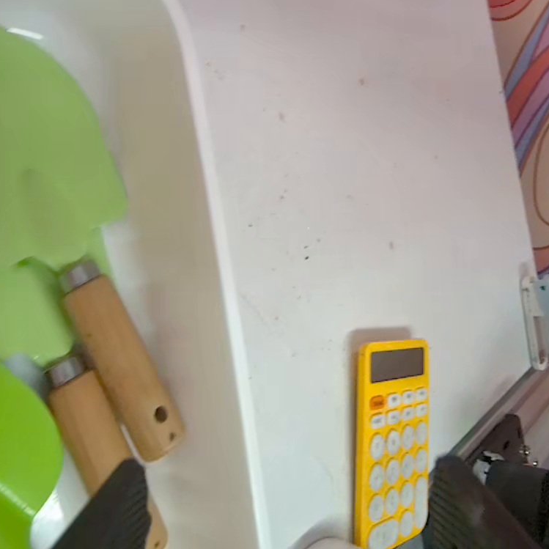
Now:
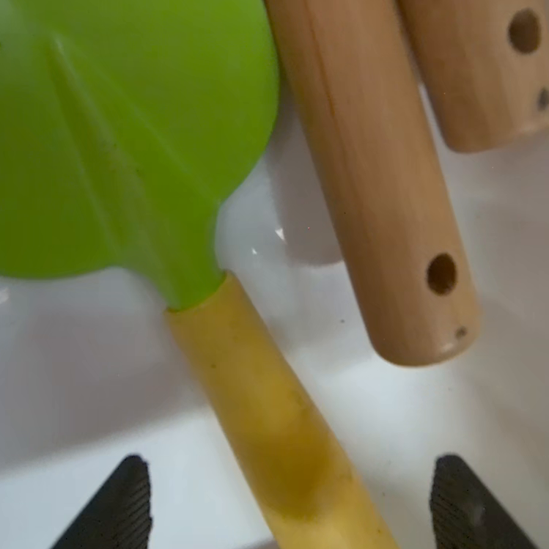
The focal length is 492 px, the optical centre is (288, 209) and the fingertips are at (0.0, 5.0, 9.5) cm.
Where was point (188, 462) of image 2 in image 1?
out of view
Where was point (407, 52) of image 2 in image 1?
[119, 427]
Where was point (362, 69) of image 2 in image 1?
[100, 443]
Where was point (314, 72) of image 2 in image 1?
[79, 447]
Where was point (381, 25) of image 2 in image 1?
[107, 423]
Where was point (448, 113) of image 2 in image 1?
[139, 448]
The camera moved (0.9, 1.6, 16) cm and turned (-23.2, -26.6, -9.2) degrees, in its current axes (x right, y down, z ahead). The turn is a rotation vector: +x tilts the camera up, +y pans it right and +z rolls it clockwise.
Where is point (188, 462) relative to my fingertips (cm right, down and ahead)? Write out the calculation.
Match in image 1: out of view, so can't triangulate
Depth by eye ≈ 12.2 cm
Right of the camera ≈ -2.5 cm
Down from the camera ≈ 5.9 cm
Offset = (right, down, depth) − fingertips = (-2.5, 5.9, 12.2) − (0.0, 5.0, 9.5) = (-2.5, 0.9, 2.7) cm
Between the fingers? no
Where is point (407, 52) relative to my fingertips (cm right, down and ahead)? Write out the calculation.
Match in image 1: (119, 427)
Lens distortion: small, but non-square pixels can throw off triangulation
Depth by eye ≈ 8.6 cm
Right of the camera = (x − centre x) × depth / focal length = (407 − 288) × 8.6 / 492 = 2.1 cm
Down from the camera = (y − centre y) × depth / focal length = (52 − 209) × 8.6 / 492 = -2.7 cm
Offset = (right, down, depth) − fingertips = (2.1, -2.7, 8.6) − (0.0, 5.0, 9.5) = (2.1, -7.7, -0.9) cm
Between the fingers? no
